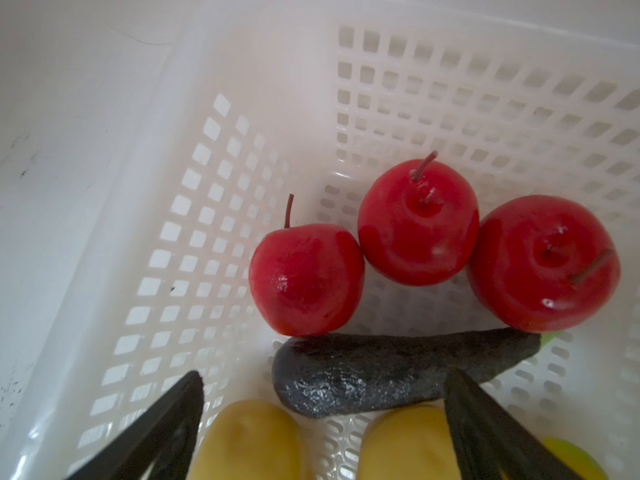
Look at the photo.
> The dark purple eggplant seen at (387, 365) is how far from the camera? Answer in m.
approximately 0.137 m
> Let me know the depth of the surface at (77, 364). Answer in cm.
approximately 9.0 cm
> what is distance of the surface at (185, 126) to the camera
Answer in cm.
approximately 9.8 cm
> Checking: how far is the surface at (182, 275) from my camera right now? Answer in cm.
approximately 11.5 cm
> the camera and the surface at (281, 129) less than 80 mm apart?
no
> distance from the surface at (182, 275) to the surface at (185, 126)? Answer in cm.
approximately 5.6 cm
